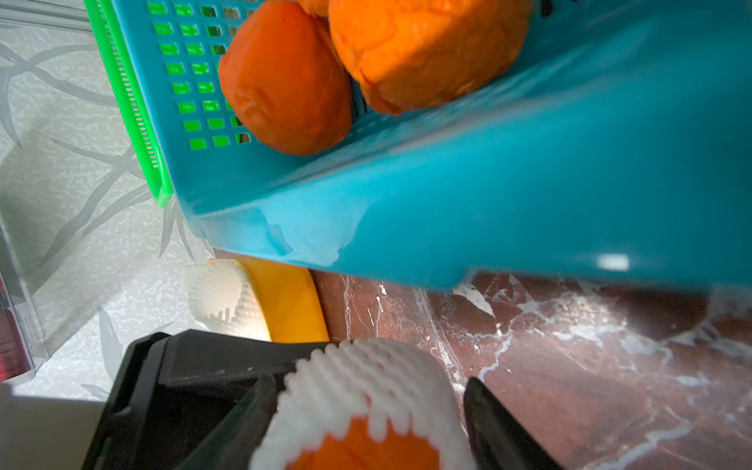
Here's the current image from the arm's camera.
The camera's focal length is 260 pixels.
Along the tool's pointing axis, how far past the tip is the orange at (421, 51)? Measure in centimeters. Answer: 3 centimetres
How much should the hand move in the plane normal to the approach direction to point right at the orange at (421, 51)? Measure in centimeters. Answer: 1 centimetre to the right, then 10 centimetres up
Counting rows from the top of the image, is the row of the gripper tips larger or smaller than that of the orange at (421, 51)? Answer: larger
